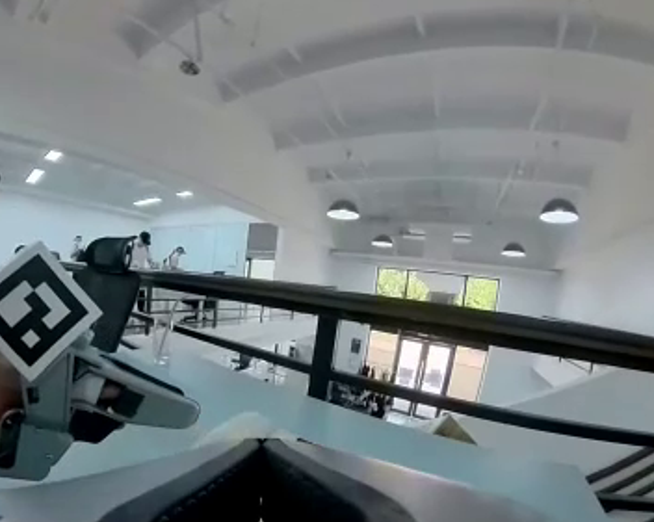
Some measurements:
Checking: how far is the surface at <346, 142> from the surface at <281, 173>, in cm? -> approx 140.2 cm
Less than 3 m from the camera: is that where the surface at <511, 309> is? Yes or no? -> no
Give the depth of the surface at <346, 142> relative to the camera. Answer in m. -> 5.192 m from the camera.
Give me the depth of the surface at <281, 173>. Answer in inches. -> Estimated at 219.7 in.
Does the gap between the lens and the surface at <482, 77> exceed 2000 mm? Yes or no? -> yes
